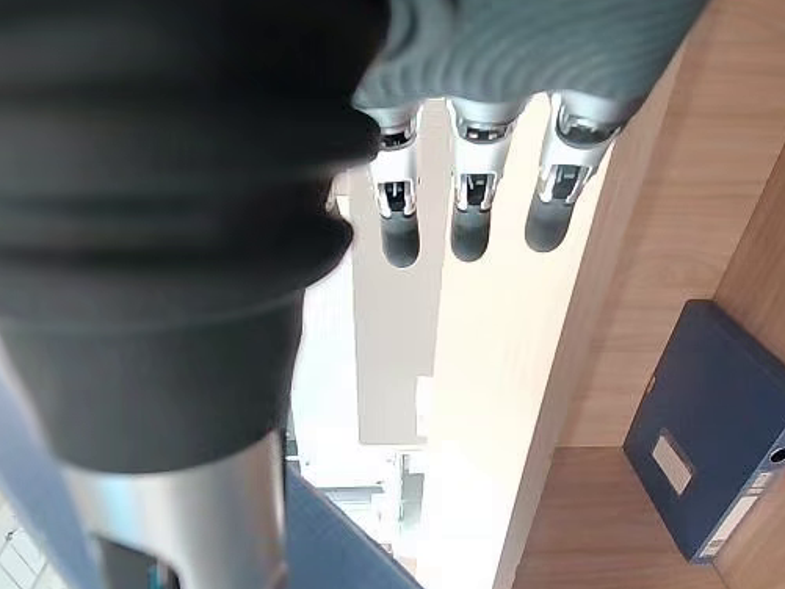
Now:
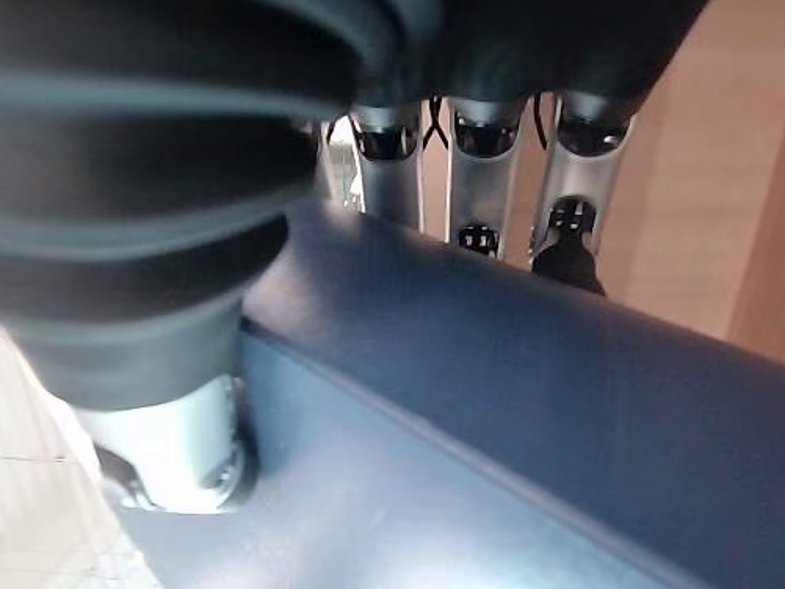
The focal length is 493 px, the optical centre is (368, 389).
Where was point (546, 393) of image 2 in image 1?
out of view
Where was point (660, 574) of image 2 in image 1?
out of view
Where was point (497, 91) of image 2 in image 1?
on the gripper
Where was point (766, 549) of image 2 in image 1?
out of view
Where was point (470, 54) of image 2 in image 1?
on the gripper
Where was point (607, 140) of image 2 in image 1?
on the gripper
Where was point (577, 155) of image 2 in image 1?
on the gripper
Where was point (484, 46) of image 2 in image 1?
on the gripper
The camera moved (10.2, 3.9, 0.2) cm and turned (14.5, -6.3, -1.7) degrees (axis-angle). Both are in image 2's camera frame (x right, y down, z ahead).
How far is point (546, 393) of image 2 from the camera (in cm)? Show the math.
In image 1: out of view, so can't triangulate
Depth by eye ≈ 8.0 cm
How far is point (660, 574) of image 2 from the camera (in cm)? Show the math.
In image 1: out of view, so can't triangulate
Depth by eye ≈ 6.1 cm
